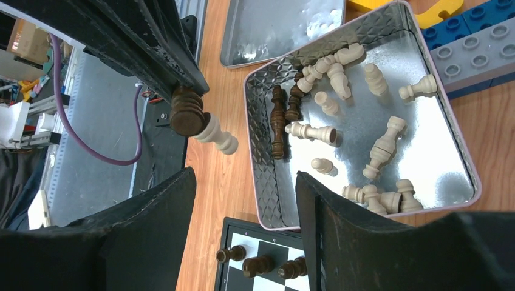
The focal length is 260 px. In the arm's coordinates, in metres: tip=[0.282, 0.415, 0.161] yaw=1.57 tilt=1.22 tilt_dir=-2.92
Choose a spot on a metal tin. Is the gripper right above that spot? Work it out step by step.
Metal tin: at (432, 160)
Spot straight below the gripper: (322, 194)
Error right in the image ≈ 0.098 m
Error up in the image ≈ 0.022 m
Image right, in the arm's axes = (cos(yaw), sin(yaw)) = (cos(1.57), sin(1.57)) = (0.001, 1.000)
Image up, in the arm's axes = (-sin(yaw), cos(yaw)) = (-1.000, 0.001)
Move = error right * image right + error up * image up = 0.098 * (0.001, 1.000) + 0.022 * (-1.000, 0.001) = (-0.022, 0.098) m
Target = tip + move = (0.282, 0.415) + (-0.022, 0.098) = (0.260, 0.513) m
Distance to move = sqrt((-0.022)^2 + 0.098^2) = 0.100 m
Lined up (within 0.02 m)? 0.100 >= 0.02, so no
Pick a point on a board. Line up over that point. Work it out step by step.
Board: at (279, 245)
Spot straight below the gripper: (322, 194)
Error right in the image ≈ -0.042 m
Error up in the image ≈ -0.050 m
Image right, in the arm's axes = (cos(yaw), sin(yaw)) = (cos(1.57), sin(1.57)) = (0.001, 1.000)
Image up, in the arm's axes = (-sin(yaw), cos(yaw)) = (-1.000, 0.001)
Move = error right * image right + error up * image up = -0.042 * (0.001, 1.000) + (-0.050) * (-1.000, 0.001) = (0.050, -0.042) m
Target = tip + move = (0.282, 0.415) + (0.050, -0.042) = (0.332, 0.373) m
Distance to move = sqrt(0.050^2 + (-0.042)^2) = 0.065 m
Lined up already (within 0.02 m)? 0.065 >= 0.02, so no
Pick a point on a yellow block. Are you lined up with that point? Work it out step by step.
Yellow block: at (436, 16)
Spot straight below the gripper: (322, 194)
Error right in the image ≈ 0.122 m
Error up in the image ≈ 0.146 m
Image right, in the arm's axes = (cos(yaw), sin(yaw)) = (cos(1.57), sin(1.57)) = (0.001, 1.000)
Image up, in the arm's axes = (-sin(yaw), cos(yaw)) = (-1.000, 0.001)
Move = error right * image right + error up * image up = 0.122 * (0.001, 1.000) + 0.146 * (-1.000, 0.001) = (-0.146, 0.122) m
Target = tip + move = (0.282, 0.415) + (-0.146, 0.122) = (0.136, 0.537) m
Distance to move = sqrt((-0.146)^2 + 0.122^2) = 0.190 m
Lined up (within 0.02 m)? 0.190 >= 0.02, so no
